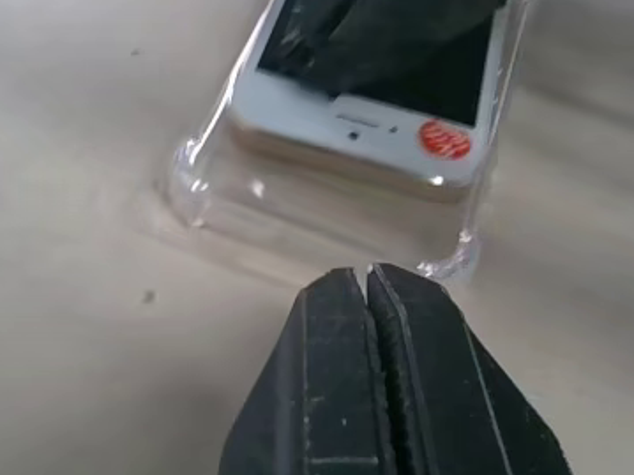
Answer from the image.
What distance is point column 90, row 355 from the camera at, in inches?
Its depth is about 4.4 in.
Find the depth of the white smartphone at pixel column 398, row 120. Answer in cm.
It's about 14.2 cm away.
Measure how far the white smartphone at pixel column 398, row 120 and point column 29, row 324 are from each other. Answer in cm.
Estimated: 8.0 cm.
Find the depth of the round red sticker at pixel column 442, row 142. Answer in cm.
Estimated at 14.0 cm.
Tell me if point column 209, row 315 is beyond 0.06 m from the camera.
yes
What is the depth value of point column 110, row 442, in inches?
I'd say 4.0 in.
